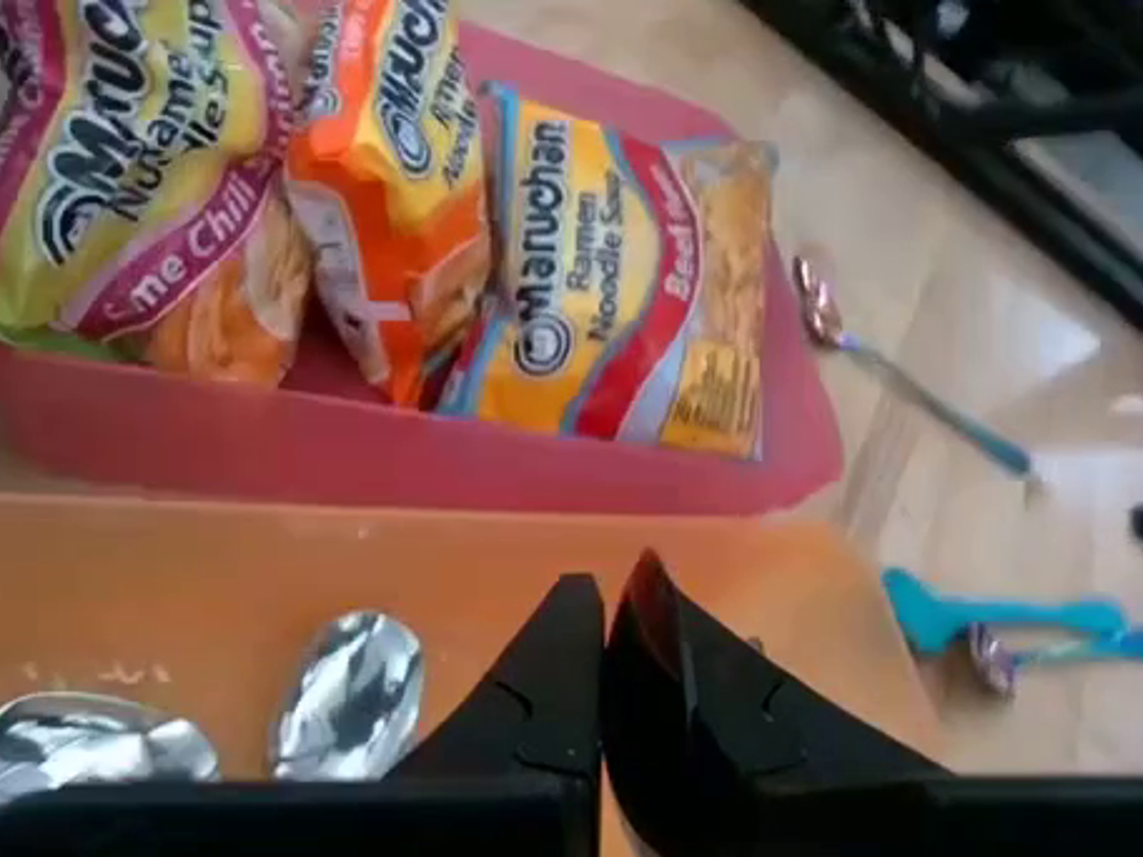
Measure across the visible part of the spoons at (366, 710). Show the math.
True size ≈ 3.1 cm
Opposite edges: (297, 683), (411, 728)
Size in pixels = √((411 − 297)² + (728 − 683)²) = 123 px
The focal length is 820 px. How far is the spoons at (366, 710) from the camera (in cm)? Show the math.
Depth = focal length × true size / size in pixels = 820 × 3.1 / 123 = 20.7 cm
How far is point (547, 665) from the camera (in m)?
0.08
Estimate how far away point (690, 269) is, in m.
0.28
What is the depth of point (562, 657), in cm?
7.9
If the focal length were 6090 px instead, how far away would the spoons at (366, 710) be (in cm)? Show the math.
Depth = focal length × true size / size in pixels = 6090 × 3.1 / 123 = 153.5 cm
